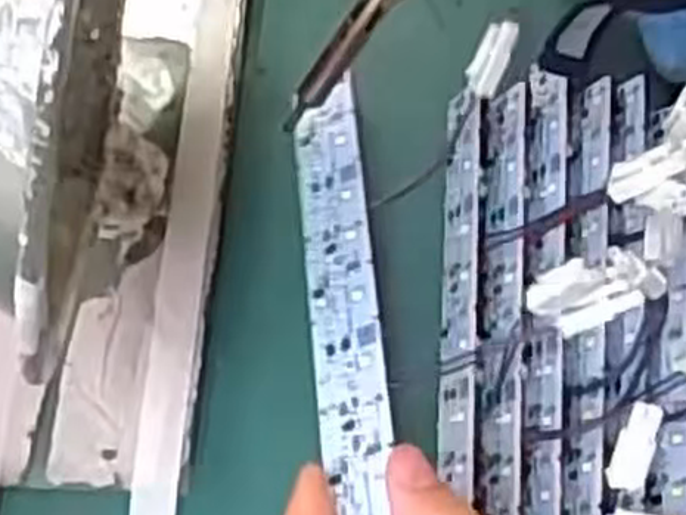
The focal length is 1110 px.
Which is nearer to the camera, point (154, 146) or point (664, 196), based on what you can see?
point (664, 196)

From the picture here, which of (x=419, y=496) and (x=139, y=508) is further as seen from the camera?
(x=139, y=508)

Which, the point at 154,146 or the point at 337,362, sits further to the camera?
the point at 154,146

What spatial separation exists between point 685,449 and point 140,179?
0.210 metres

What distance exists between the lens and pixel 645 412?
321mm

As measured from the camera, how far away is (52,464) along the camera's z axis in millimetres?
392

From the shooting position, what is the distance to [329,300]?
365 mm

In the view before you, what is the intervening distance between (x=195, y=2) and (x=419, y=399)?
17.9 cm

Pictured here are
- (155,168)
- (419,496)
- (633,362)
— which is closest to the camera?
(419,496)

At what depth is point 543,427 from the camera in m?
0.358

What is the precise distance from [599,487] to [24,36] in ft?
0.698

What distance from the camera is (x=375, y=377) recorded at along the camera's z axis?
342 millimetres

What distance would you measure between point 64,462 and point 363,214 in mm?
130

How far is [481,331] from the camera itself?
0.377 metres

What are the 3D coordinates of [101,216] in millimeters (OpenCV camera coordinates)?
(-83, -15, 402)

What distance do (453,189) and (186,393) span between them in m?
0.116

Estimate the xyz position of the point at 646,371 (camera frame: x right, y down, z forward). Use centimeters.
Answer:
(9.8, 3.7, 35.0)

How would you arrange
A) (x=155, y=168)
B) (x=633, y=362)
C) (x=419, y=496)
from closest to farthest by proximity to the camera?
1. (x=419, y=496)
2. (x=633, y=362)
3. (x=155, y=168)

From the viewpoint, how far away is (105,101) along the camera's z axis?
401 mm

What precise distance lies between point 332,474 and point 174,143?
0.155m

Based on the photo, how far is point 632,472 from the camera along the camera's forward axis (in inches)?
12.77

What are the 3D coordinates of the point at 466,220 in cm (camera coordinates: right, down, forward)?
(4.3, -1.3, 38.2)

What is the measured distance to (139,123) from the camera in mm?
433
